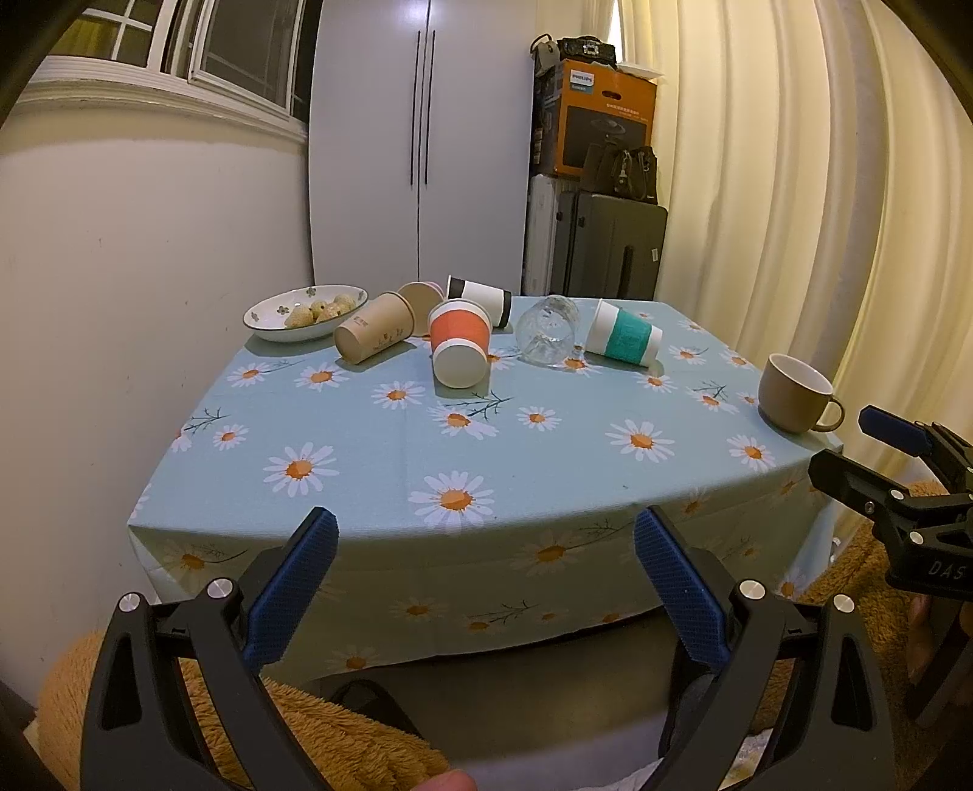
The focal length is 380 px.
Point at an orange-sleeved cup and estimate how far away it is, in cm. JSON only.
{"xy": [460, 347], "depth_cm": 36.2}
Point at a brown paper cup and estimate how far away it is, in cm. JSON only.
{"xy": [373, 327], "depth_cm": 41.5}
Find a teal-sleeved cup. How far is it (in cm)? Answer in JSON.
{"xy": [624, 333], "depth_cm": 43.4}
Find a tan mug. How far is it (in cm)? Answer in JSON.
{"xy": [794, 394], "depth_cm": 31.8}
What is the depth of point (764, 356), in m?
0.92
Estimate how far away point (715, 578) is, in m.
0.07
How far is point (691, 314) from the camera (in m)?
1.26
